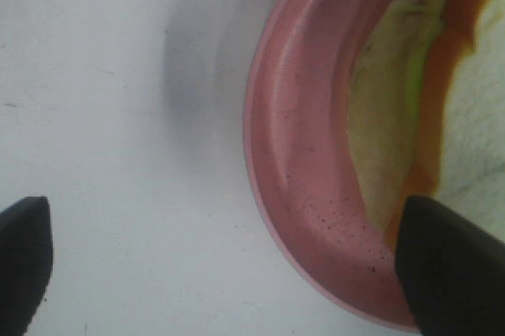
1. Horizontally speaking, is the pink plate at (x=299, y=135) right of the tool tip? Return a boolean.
true
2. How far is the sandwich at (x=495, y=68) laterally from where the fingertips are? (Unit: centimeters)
right 10.0 cm
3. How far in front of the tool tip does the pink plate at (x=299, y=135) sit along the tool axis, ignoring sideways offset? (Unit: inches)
about 3.9 in
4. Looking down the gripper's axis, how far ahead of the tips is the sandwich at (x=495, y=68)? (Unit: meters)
about 0.068 m
